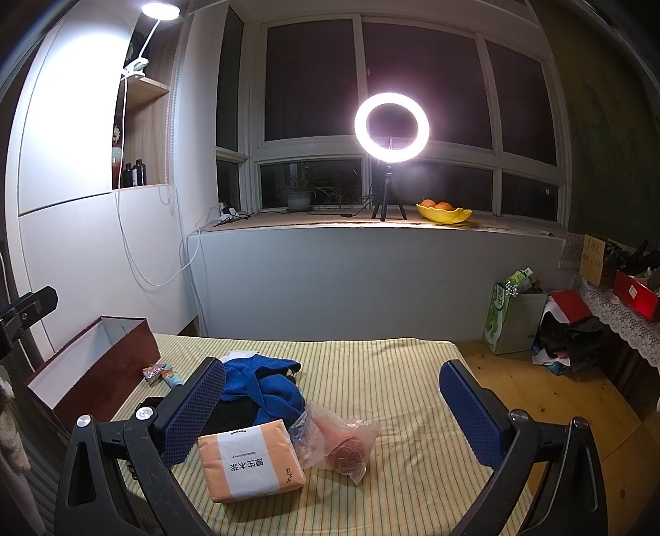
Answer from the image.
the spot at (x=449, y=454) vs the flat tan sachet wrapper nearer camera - not visible
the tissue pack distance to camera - 21.1 cm
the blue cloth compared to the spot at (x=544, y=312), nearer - the blue cloth
